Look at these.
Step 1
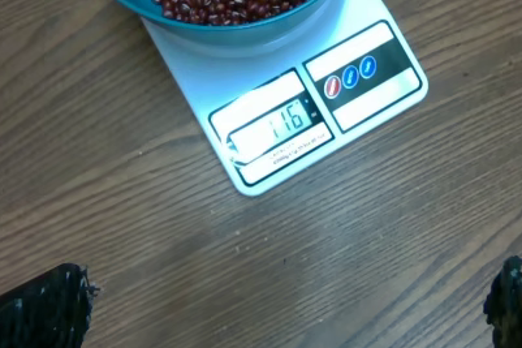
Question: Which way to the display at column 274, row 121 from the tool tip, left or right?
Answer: left

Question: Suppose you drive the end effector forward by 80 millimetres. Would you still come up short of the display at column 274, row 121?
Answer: Yes.

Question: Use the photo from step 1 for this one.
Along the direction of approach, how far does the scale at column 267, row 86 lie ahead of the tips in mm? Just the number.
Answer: 202

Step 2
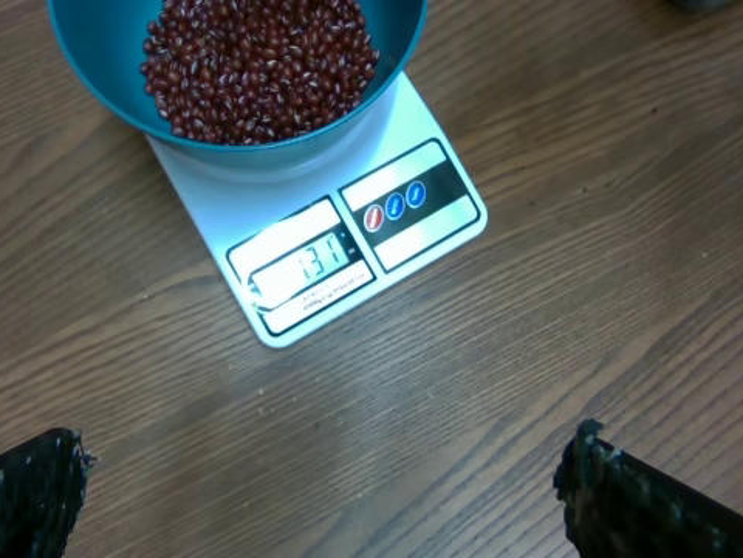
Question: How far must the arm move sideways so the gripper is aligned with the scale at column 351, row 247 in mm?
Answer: 13 to the right

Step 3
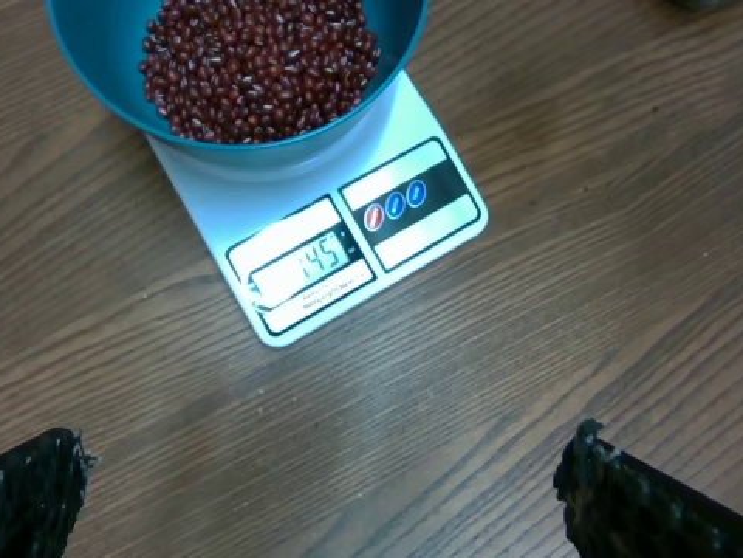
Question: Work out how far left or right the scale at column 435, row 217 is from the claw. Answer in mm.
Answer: 62 to the right

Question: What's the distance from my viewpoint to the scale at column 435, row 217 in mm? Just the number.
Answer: 294

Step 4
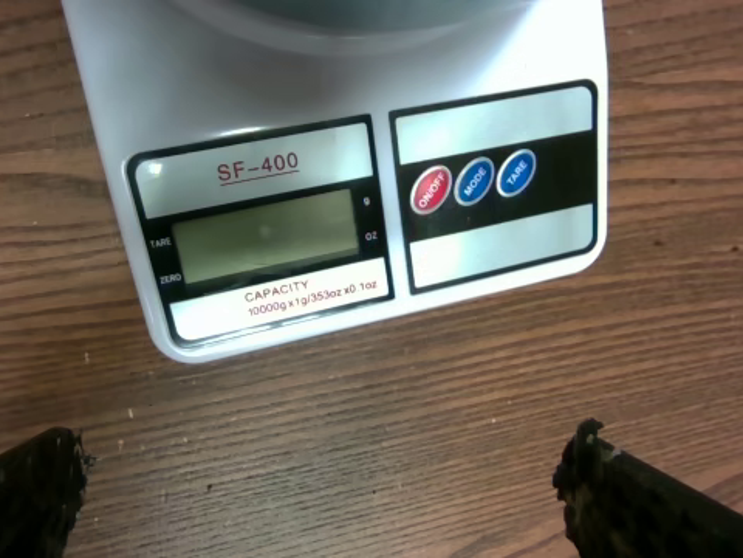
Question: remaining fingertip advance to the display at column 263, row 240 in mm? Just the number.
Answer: 65

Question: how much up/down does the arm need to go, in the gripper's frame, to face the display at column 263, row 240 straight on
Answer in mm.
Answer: 18 up

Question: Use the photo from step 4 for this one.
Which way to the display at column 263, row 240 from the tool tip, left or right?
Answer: left

